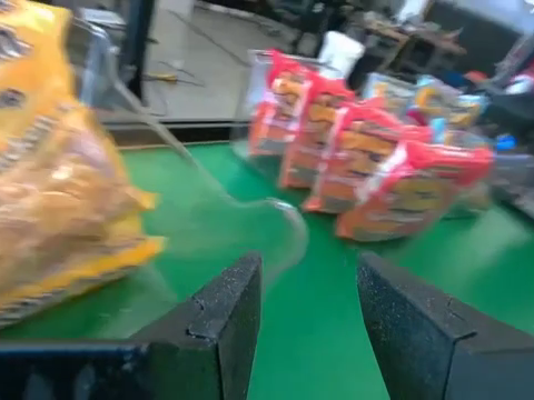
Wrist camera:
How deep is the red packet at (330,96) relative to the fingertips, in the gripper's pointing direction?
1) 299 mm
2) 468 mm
1)
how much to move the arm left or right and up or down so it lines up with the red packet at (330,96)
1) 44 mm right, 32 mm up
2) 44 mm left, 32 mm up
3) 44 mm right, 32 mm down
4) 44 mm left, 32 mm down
1)
